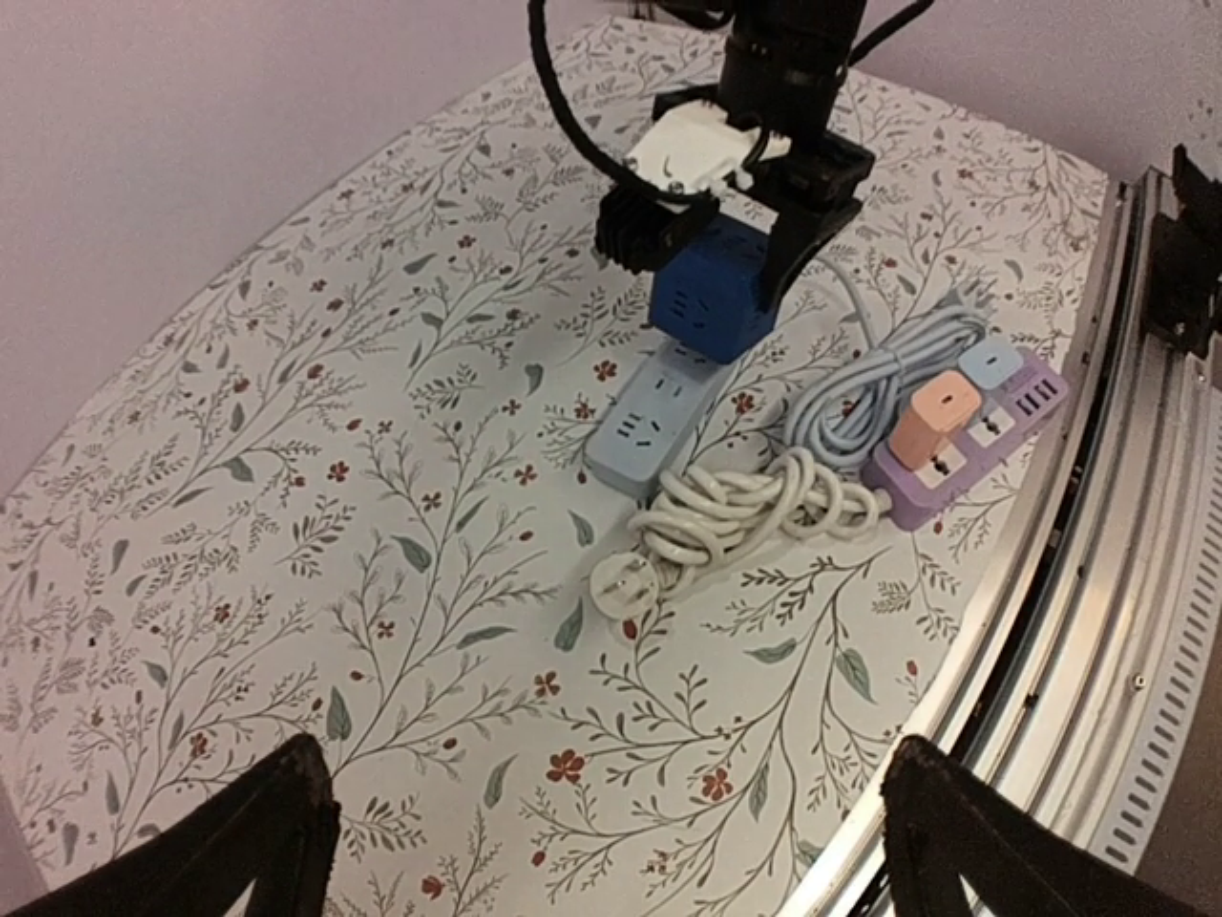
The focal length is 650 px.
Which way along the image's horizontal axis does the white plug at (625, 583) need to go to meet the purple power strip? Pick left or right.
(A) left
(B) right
B
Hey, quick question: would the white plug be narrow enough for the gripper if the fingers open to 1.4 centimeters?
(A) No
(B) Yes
A
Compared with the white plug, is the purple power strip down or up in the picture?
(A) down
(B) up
B
